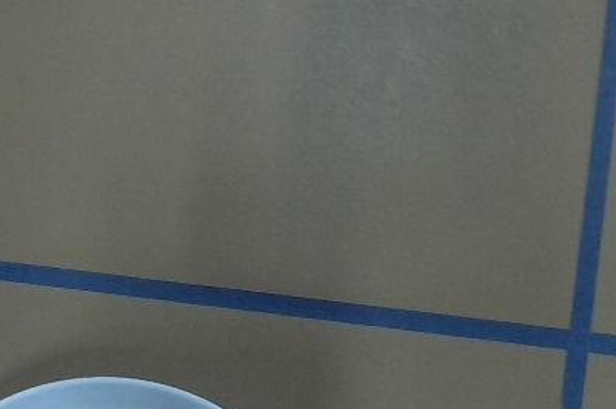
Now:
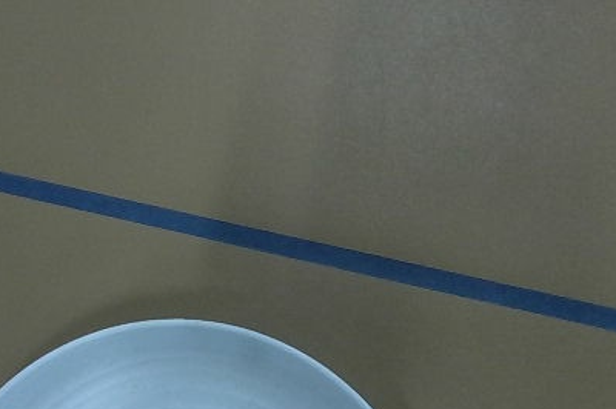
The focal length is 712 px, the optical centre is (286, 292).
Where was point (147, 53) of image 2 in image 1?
[34, 122]
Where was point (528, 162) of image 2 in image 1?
[400, 191]
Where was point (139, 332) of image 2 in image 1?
[49, 392]
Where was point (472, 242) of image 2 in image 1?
[355, 272]
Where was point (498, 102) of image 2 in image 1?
[366, 138]
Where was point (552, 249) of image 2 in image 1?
[429, 271]
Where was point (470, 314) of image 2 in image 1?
[360, 339]
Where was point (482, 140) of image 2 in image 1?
[356, 175]
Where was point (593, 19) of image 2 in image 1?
[447, 51]
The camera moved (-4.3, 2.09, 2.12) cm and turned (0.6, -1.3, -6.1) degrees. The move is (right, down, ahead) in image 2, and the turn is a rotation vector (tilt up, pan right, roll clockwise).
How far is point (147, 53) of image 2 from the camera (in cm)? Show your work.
Match in image 1: (34, 122)
Lens distortion: small
With the camera's turn undone = (34, 122) rotated by (-0.6, 1.3, 6.1) degrees = (71, 106)
Shift in x = 71 - 147 = -76 px
Pixels from centre = 71 - 286 = -215 px
Depth = (focal length * move right - pixels from centre * move ahead) / shift = (712 * (-4.3) - (-215) * 2.12) / (-76) = (-3061.6 - (-455.8)) / (-76) = -2605.8 / (-76) = 34.3 cm
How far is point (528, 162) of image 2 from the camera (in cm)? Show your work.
Match in image 1: (400, 191)
Lens distortion: small
With the camera's turn undone = (400, 191) rotated by (-0.6, 1.3, 6.1) degrees = (426, 212)
Shift in x = 426 - 528 = -102 px
Pixels from centre = 426 - 286 = 140 px
Depth = (focal length * move right - pixels from centre * move ahead) / shift = (712 * (-4.3) - 140 * 2.12) / (-102) = (-3061.6 - 296.8) / (-102) = -3358.4 / (-102) = 32.9 cm
